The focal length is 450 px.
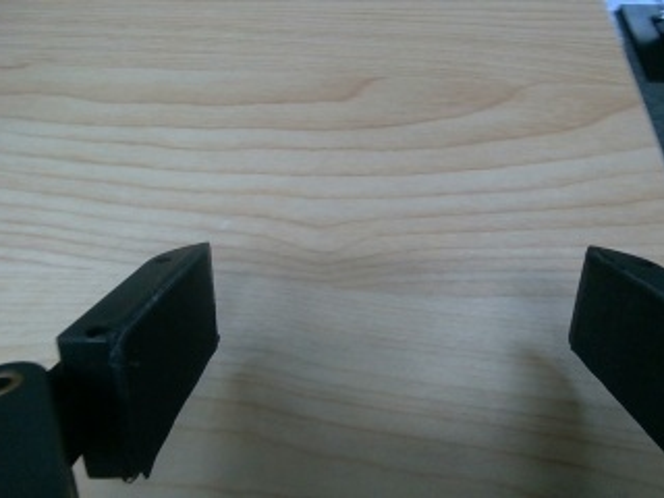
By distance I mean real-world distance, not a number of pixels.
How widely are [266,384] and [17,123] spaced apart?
0.432ft

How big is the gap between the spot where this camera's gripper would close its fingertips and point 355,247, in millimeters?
16

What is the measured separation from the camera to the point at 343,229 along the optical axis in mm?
128

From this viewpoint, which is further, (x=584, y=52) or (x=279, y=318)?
(x=584, y=52)

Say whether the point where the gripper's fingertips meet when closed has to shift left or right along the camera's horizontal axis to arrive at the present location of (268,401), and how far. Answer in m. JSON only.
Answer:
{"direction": "left", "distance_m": 0.027}

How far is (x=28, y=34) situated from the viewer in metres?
0.189

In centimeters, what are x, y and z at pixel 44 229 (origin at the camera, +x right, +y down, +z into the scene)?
(-8.4, -0.6, 13.4)

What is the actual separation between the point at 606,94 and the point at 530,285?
8.5 cm

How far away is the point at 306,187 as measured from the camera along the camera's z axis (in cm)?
13.7

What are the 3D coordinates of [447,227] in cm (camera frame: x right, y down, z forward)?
(3.3, -0.6, 12.7)

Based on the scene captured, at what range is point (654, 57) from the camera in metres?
1.054

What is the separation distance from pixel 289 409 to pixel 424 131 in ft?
0.313

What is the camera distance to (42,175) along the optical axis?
0.146 metres

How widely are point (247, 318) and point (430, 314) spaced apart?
0.046m

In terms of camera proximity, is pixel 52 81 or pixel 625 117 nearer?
pixel 625 117

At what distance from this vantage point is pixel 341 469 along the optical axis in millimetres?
96

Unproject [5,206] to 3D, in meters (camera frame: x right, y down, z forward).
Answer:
(-0.099, -0.013, 0.140)

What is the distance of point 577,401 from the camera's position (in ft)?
0.328

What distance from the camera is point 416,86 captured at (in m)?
0.159

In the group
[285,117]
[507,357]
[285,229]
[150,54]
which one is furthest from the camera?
[150,54]

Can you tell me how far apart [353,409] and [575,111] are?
0.402 feet

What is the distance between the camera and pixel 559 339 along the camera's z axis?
0.108 m

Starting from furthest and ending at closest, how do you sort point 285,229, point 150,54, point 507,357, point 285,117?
point 150,54
point 285,117
point 285,229
point 507,357

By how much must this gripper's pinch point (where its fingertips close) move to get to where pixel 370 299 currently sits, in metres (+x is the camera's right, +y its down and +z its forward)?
(-0.003, 0.007, 0.004)

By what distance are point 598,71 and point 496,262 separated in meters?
0.093

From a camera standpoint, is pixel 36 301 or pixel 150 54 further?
pixel 150 54

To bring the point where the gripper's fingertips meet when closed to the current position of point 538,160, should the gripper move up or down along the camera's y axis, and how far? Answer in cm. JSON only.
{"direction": "up", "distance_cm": 3.4}
